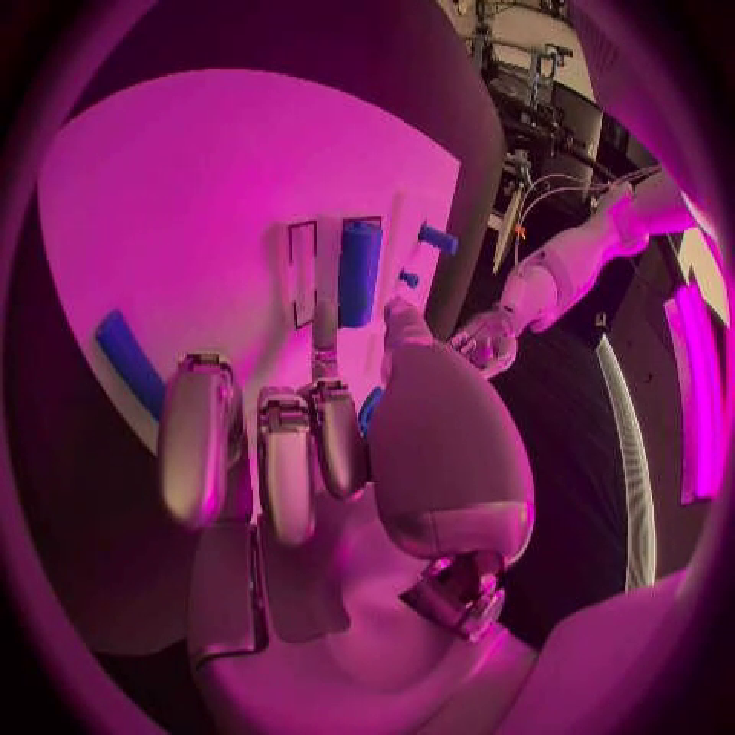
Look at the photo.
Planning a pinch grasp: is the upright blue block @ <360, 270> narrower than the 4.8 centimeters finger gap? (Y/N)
Y
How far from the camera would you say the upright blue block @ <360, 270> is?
13.0 centimeters
